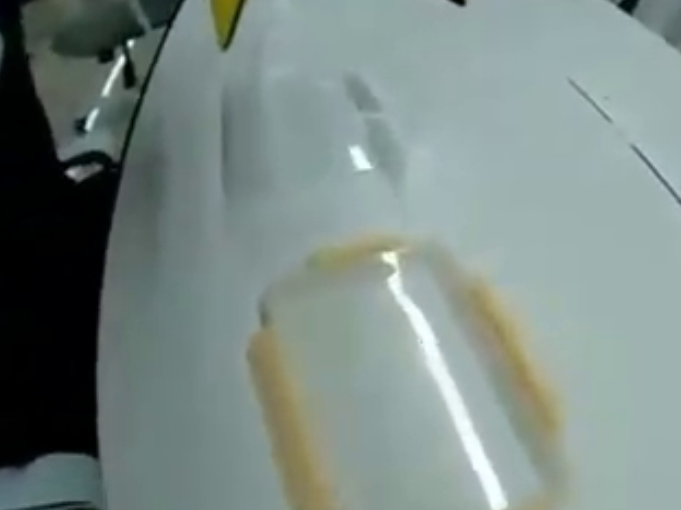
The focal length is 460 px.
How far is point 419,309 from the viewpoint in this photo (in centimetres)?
30.2

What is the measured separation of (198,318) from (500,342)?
0.659ft

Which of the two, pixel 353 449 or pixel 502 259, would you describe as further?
pixel 502 259

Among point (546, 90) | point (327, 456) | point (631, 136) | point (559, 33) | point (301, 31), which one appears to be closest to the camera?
point (327, 456)

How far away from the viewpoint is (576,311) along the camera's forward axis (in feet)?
1.006

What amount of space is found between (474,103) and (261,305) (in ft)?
1.145

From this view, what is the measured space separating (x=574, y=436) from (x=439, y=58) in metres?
0.518

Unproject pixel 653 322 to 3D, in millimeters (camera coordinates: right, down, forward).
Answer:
(246, 47, 303)

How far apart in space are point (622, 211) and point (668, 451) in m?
0.253

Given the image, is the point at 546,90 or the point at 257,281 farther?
the point at 546,90

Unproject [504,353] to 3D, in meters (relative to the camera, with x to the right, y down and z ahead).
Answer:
(0.105, 0.063, 0.278)

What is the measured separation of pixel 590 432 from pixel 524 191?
0.231 meters

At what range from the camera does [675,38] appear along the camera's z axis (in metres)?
2.216

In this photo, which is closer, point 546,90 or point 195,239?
point 195,239

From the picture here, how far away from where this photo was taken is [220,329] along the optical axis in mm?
290

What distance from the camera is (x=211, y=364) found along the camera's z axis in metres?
0.274

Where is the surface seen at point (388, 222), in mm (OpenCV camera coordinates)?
(37, -25, 358)

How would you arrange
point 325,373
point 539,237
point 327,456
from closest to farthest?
point 327,456 < point 325,373 < point 539,237

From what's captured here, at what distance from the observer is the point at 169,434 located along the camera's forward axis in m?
0.243

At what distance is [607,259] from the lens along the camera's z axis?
1.137ft

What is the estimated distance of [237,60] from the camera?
55.4cm

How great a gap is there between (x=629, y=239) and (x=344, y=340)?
0.282 metres

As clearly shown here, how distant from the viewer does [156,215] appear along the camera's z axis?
36.0cm
